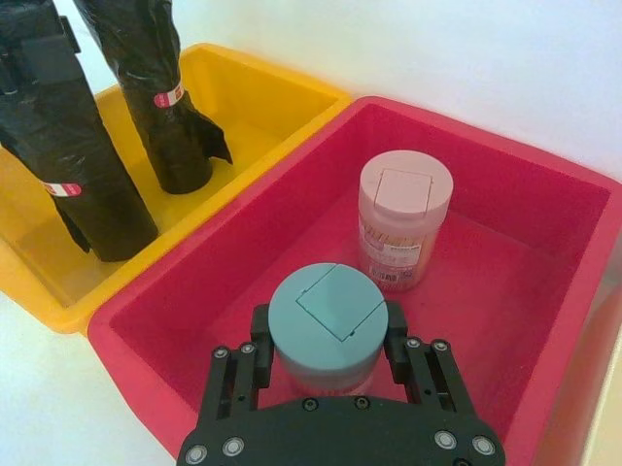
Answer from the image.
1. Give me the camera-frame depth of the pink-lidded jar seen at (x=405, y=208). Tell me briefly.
Close to 19.3 cm.
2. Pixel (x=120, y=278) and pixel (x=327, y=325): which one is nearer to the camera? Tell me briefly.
Pretty sure it's pixel (x=327, y=325).
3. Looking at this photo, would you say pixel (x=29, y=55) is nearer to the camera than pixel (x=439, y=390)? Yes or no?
no
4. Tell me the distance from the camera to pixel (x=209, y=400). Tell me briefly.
The depth is 11.8 cm.
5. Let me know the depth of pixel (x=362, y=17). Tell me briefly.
About 26.1 cm from the camera.
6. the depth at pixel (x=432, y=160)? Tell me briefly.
Somewhere near 21.1 cm.
